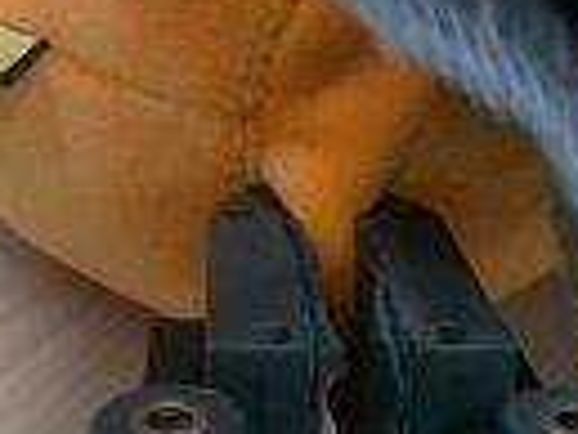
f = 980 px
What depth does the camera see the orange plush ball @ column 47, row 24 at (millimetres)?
107 mm.
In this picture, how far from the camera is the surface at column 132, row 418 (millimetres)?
71 mm.
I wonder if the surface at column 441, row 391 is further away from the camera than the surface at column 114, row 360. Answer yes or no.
No.
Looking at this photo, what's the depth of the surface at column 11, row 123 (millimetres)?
111 mm.
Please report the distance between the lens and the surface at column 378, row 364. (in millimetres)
84 mm.
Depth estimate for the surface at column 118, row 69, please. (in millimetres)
106 mm.
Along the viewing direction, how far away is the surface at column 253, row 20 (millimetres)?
95 mm.
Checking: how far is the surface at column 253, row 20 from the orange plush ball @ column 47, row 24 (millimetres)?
26 mm.
